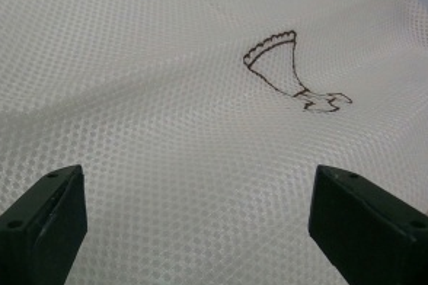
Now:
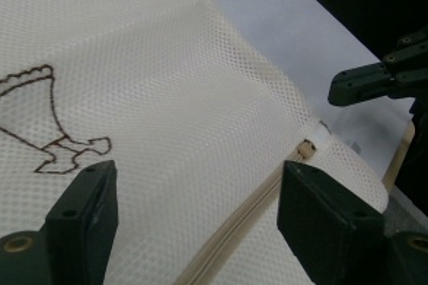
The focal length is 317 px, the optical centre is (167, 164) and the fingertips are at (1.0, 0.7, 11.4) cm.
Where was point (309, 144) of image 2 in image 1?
out of view
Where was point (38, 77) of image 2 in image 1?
[286, 40]
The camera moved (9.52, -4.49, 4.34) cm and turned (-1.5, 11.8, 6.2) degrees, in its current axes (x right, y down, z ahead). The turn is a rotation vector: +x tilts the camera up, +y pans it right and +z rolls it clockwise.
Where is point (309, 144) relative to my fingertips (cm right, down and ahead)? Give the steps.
Match in image 1: out of view, so can't triangulate
Depth by eye ≈ 25.0 cm
Right of the camera = (x − centre x) × depth ÷ focal length = (309 − 167) × 25.0 ÷ 317 = 11.2 cm
Down from the camera = (y − centre y) × depth ÷ focal length = (144 − 164) × 25.0 ÷ 317 = -1.6 cm
Offset = (right, down, depth) − fingertips = (11.2, -1.6, 25.0) − (1.0, 0.7, 11.4) = (10.2, -2.3, 13.6) cm
Is that point where the fingertips would close? no
